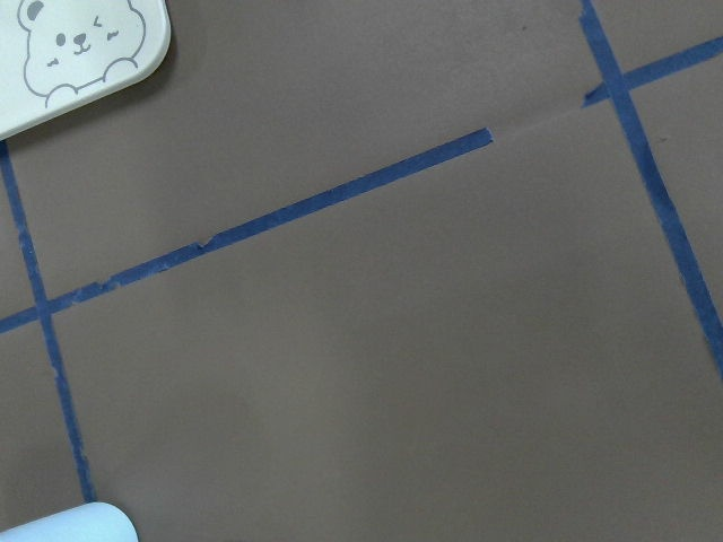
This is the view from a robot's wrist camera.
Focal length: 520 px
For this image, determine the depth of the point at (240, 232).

33.8 cm.

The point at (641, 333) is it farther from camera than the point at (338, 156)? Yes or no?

No.

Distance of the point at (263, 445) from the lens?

32.7 cm.

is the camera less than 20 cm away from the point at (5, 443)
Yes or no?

No.

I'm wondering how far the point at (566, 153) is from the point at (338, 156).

13.4 cm.

